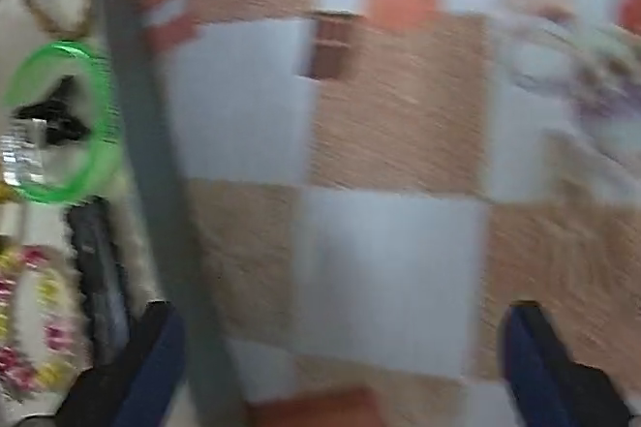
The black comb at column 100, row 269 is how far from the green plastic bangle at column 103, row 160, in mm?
roughly 48 mm

